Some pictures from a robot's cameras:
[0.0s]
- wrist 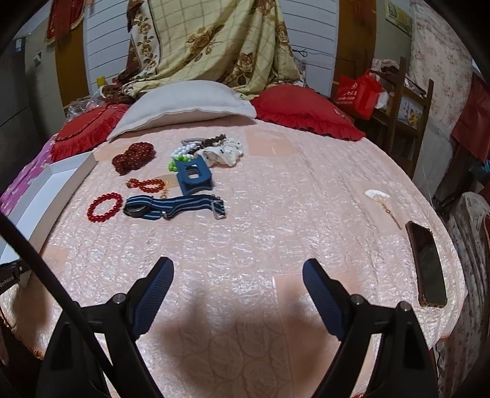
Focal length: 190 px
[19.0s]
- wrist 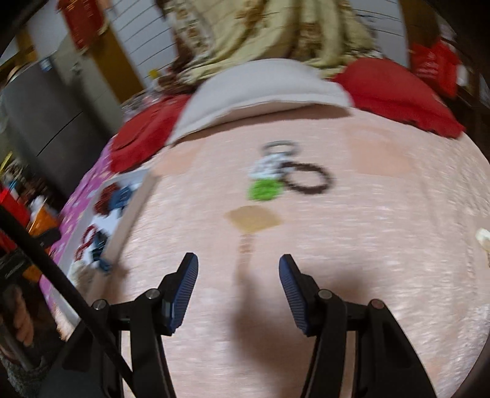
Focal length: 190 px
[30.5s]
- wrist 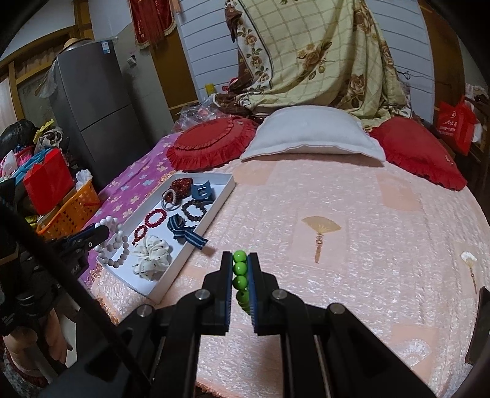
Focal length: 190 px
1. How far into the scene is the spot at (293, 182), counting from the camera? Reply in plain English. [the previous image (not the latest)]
From where the picture was taken, the spot at (293, 182) is about 0.248 m away.
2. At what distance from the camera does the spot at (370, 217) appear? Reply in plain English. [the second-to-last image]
The spot at (370, 217) has a depth from the camera of 0.178 m.
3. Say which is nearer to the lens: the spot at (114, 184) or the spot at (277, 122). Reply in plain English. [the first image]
Between the spot at (114, 184) and the spot at (277, 122), the lens is nearest to the spot at (114, 184).
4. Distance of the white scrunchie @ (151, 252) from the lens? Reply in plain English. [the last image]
Relative to the camera, the white scrunchie @ (151, 252) sits at a depth of 0.317 m.
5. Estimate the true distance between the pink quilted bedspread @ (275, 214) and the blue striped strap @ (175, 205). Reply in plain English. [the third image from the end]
The Euclidean distance from the pink quilted bedspread @ (275, 214) to the blue striped strap @ (175, 205) measures 0.138 m.
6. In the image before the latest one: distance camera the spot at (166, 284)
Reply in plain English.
The scene depth at the spot at (166, 284) is 0.080 m.
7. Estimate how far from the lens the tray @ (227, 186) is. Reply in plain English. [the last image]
Seen from the camera, the tray @ (227, 186) lies at a depth of 0.435 m.
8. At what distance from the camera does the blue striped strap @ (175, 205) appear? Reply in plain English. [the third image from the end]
The depth of the blue striped strap @ (175, 205) is 0.250 m.
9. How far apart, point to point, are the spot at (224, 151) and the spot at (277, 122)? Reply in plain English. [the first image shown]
The spot at (224, 151) and the spot at (277, 122) sit about 0.283 m from each other.
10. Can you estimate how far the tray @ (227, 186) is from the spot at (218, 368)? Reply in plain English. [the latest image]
Going straight from the spot at (218, 368) to the tray @ (227, 186) covers 0.365 m.
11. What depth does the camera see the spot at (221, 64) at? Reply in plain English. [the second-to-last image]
The spot at (221, 64) lies at roughly 0.689 m from the camera.
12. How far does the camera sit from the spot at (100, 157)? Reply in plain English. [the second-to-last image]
Relative to the camera, the spot at (100, 157) sits at a depth of 0.704 m.
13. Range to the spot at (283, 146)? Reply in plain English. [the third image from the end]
Seen from the camera, the spot at (283, 146) lies at a depth of 0.391 m.
